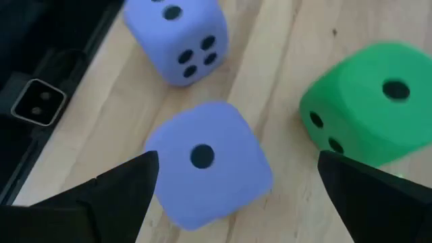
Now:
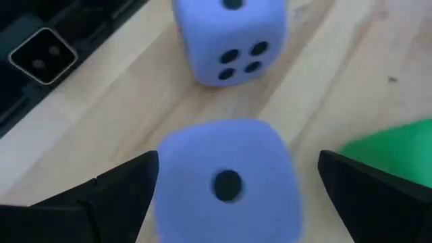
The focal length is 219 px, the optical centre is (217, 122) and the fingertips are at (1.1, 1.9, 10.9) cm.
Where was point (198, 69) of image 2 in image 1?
[165, 75]
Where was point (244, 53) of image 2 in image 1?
[196, 50]
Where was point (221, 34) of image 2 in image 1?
[172, 41]
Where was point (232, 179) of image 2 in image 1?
[205, 150]
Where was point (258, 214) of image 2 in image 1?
[229, 171]
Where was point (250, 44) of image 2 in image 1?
[199, 42]
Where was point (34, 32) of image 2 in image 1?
[26, 85]
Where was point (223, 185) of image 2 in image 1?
[199, 156]
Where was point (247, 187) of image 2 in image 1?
[217, 154]
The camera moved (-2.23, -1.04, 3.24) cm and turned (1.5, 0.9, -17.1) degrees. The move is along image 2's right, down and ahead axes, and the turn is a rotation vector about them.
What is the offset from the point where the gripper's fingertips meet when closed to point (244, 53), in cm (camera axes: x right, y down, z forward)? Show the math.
Same point in image 1: (196, 50)
Lens distortion: small
Corrected for the turn = (196, 50) rotated by (-1.5, -0.9, 17.1) degrees = (214, 53)
Parallax in x = 214 − 244 = -30 px
Pixels from centre = 214 − 217 = -3 px
Depth = (focal length × move right − pixels from centre × move ahead) / parallax = (219 × (-2.23) − (-3) × 3.24) / (-30) = (-488.37 − (-9.72)) / (-30) = -478.65 / (-30) = 16.0 cm
Right of the camera = (x − centre x) × depth / focal length = (244 − 217) × 16.0 / 219 = 2.0 cm
Down from the camera = (y − centre y) × depth / focal length = (53 − 122) × 16.0 / 219 = -5.0 cm
From the fingertips = (right, down, depth) − fingertips = (2.0, -5.0, 16.0) − (1.1, 1.9, 10.9) = (0.9, -6.9, 5.1) cm
Would the fingertips close on that exact spot? no
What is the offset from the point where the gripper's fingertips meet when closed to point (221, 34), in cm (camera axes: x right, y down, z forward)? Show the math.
Same point in image 1: (172, 41)
Lens distortion: small
Corrected for the turn = (172, 41) rotated by (-1.5, -0.9, 17.1) degrees = (194, 37)
Parallax in x = 194 − 221 = -27 px
Pixels from centre = 194 − 217 = -23 px
Depth = (focal length × move right − pixels from centre × move ahead) / parallax = (219 × (-2.23) − (-23) × 3.24) / (-27) = (-488.37 − (-74.52)) / (-27) = -413.85 / (-27) = 15.3 cm
Right of the camera = (x − centre x) × depth / focal length = (221 − 217) × 15.3 / 219 = 0.3 cm
Down from the camera = (y − centre y) × depth / focal length = (34 − 122) × 15.3 / 219 = -6.1 cm
From the fingertips = (right, down, depth) − fingertips = (0.3, -6.1, 15.3) − (1.1, 1.9, 10.9) = (-0.8, -8.0, 4.4) cm
Would the fingertips close on that exact spot? no
